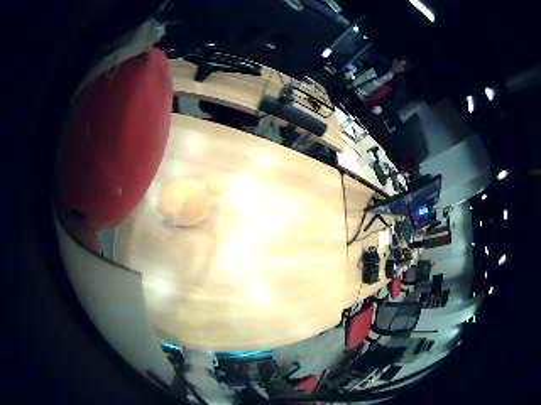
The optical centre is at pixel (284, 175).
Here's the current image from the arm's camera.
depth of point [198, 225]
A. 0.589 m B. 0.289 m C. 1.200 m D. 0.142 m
B
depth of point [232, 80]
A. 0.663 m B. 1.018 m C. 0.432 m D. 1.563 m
C
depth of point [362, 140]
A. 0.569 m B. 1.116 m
B
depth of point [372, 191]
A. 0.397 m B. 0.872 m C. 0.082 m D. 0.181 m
B
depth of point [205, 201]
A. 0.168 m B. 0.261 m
B
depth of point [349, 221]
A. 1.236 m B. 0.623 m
B
